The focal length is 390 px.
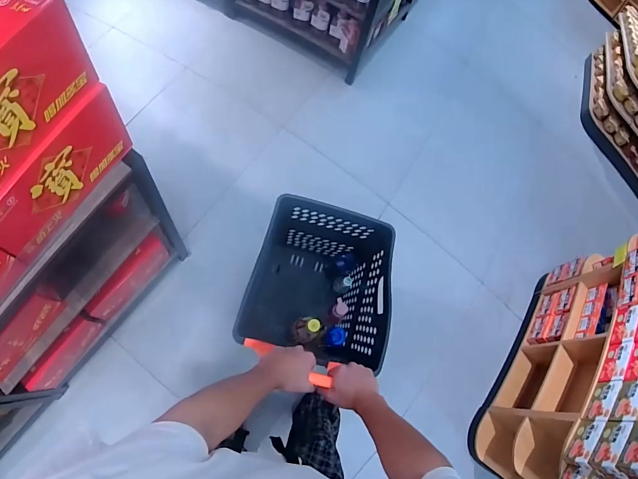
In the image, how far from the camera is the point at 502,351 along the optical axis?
1.632 meters

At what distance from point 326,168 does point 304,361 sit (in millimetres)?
1258

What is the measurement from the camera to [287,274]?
1518 mm

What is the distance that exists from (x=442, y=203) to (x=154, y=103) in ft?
5.033

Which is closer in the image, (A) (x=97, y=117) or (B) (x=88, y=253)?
(A) (x=97, y=117)

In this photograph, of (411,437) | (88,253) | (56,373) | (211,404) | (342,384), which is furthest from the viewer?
(56,373)

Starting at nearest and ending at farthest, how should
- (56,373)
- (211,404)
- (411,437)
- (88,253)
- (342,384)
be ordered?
(211,404) < (411,437) < (342,384) < (88,253) < (56,373)

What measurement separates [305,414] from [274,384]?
73.1cm

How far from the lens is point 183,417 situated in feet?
1.319

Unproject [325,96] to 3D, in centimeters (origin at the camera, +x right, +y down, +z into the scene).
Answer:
(5.7, -71.8, 191.8)

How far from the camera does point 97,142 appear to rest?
626 mm

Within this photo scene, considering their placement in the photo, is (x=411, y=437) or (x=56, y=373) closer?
(x=411, y=437)

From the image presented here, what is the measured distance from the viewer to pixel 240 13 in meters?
1.908

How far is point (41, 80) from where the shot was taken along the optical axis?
0.423 meters

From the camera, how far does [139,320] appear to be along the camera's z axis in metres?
1.408

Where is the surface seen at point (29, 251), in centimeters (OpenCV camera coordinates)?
(-54.5, 3.1, 60.2)

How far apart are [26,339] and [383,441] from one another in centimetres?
90.5

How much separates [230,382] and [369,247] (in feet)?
2.690

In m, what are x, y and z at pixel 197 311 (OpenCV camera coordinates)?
(-0.453, 0.278, 1.423)

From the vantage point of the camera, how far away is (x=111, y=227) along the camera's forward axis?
2.733 ft

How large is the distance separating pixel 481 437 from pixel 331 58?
6.671ft

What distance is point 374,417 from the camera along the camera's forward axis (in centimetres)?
60.4

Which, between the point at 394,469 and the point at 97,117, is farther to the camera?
the point at 97,117
